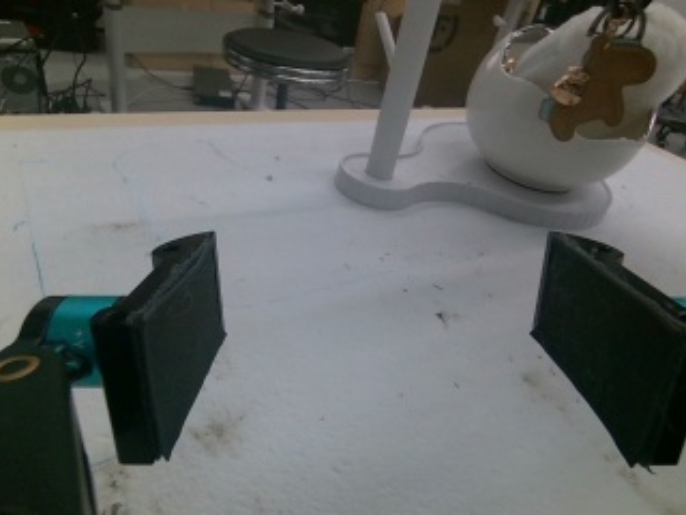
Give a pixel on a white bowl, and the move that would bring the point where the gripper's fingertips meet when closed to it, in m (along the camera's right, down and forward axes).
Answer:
(537,134), offset (0.127, -0.093, 0.211)

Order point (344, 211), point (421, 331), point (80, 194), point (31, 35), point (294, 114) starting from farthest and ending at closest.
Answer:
point (31, 35), point (294, 114), point (344, 211), point (80, 194), point (421, 331)

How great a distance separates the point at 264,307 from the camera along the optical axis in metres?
0.224

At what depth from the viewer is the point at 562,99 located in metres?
0.301

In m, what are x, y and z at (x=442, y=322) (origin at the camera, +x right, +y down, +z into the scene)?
(0.051, 0.034, 0.241)

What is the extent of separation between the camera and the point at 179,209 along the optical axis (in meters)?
0.275

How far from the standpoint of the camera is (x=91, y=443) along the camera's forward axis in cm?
15.5

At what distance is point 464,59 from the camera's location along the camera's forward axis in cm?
253.0

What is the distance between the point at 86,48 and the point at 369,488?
8.770 ft

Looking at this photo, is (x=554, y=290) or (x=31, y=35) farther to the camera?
(x=31, y=35)

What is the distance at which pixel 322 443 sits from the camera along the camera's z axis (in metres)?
0.173

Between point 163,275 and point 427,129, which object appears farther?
point 427,129

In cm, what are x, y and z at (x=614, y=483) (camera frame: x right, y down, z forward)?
(10.7, 8.9, 18.3)

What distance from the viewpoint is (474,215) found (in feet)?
1.125

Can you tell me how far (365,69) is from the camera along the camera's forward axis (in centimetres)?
272.9

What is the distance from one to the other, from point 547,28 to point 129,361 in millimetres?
387

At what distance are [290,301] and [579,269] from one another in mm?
158

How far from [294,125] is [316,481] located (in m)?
0.320
